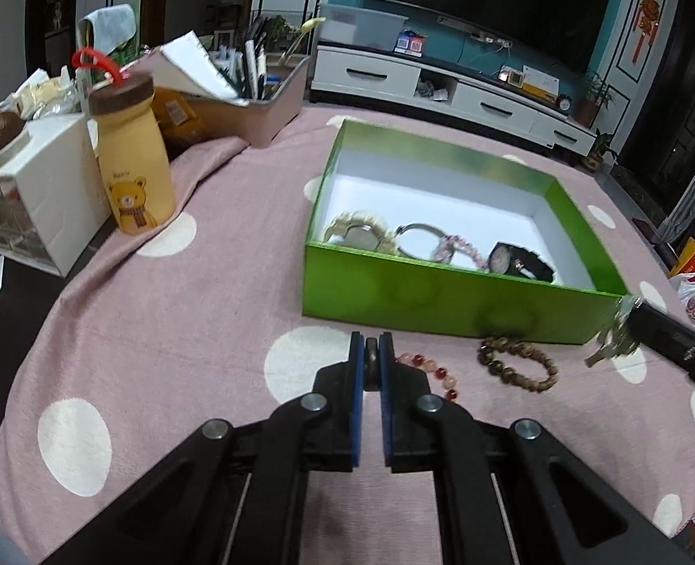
> Which of these two is further from the camera: point <541, 393>, point <321, 164>?
point <321, 164>
> How far from the camera would you say point <570, 78> is? In inches, please. Just the number.
60.4
> how far away is point <406, 342> from the camera in this shot
In inches, please. Just the number.
9.1
> In the actual world, point <570, 78> is how far from point <541, 393>? In inches, please. Just the number.
99.9
